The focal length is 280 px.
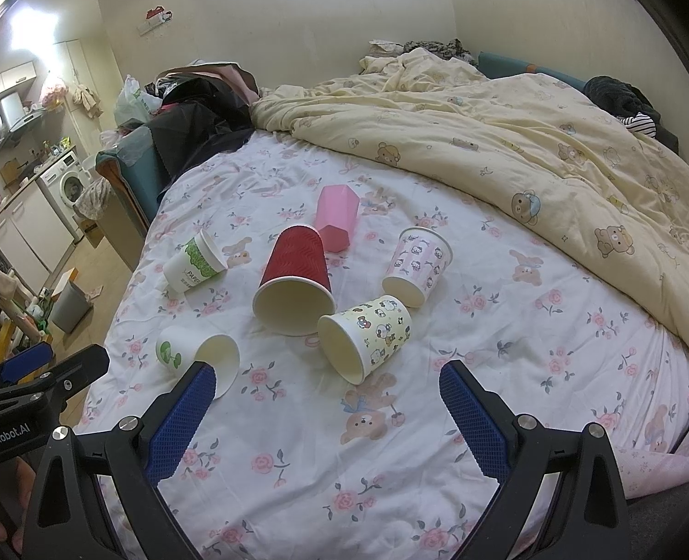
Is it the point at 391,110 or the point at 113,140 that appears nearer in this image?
the point at 391,110

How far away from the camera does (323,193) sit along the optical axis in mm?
428

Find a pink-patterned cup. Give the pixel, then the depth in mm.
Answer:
[419, 264], 295 mm

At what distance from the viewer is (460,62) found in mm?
940

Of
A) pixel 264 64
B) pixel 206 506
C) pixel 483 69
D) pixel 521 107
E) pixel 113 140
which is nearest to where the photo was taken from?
pixel 206 506

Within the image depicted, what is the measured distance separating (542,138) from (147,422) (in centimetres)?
72.3

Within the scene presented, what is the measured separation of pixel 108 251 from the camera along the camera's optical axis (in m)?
1.46

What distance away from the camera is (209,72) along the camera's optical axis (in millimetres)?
954

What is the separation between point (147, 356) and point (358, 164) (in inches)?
21.15

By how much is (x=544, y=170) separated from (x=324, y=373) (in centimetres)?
51.3

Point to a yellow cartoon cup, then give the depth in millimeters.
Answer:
(366, 337), 234 millimeters

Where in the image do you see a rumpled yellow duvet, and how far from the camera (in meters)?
[522,131], 0.488 meters

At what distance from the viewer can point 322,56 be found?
1.23m

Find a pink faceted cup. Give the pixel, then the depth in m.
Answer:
(336, 218), 0.387 m

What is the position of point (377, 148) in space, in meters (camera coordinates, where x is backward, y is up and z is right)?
(-0.530, 0.267, 0.070)

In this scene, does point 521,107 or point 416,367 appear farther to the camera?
point 521,107

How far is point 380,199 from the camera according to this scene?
1.576ft

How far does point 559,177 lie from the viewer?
395mm

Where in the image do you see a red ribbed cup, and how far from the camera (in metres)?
(295, 282), 0.268 metres

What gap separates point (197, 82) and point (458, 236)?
119.5cm

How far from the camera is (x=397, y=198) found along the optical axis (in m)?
0.46

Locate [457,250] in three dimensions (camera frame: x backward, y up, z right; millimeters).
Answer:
(-359, 39, 152)

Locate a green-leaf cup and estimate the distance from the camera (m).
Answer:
(194, 266), 0.353 m
